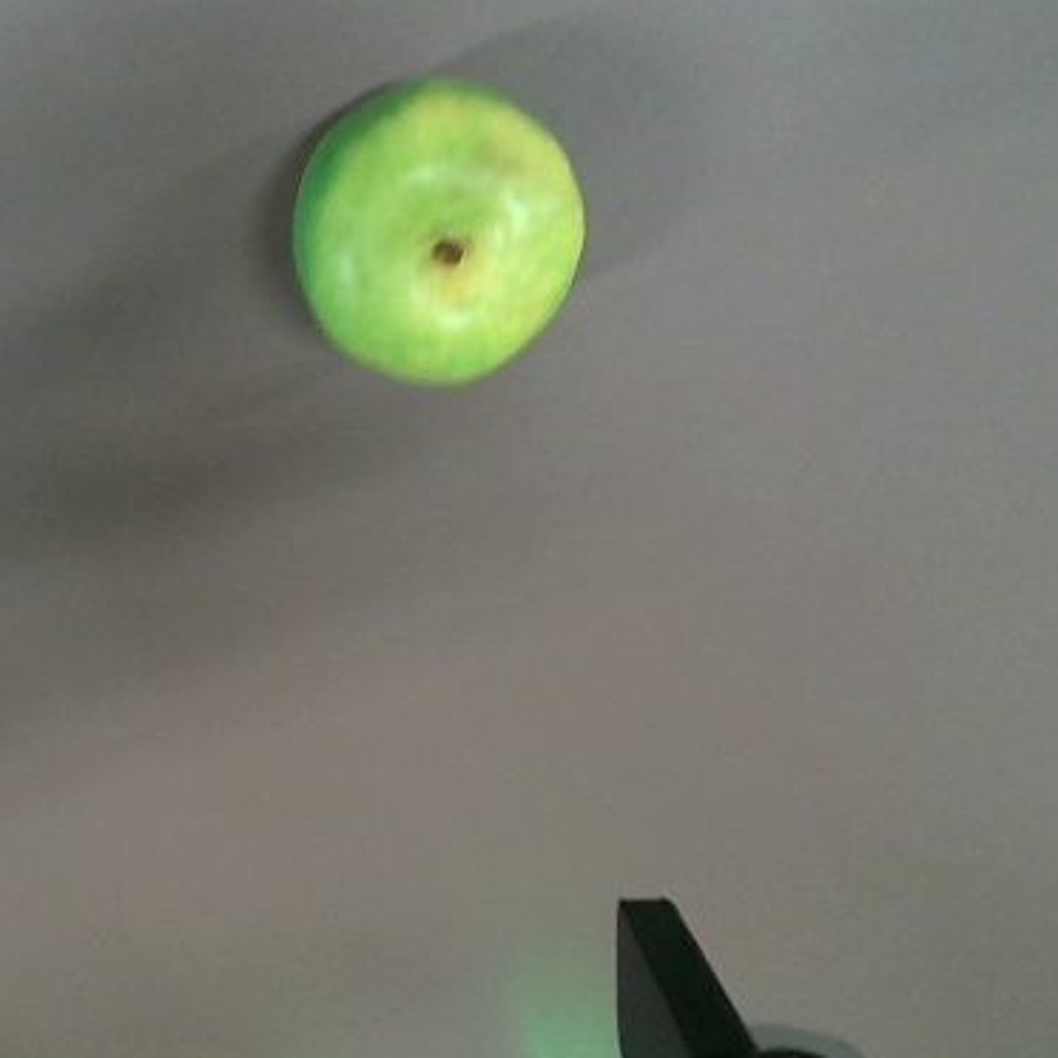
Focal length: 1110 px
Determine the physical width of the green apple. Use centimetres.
7.8
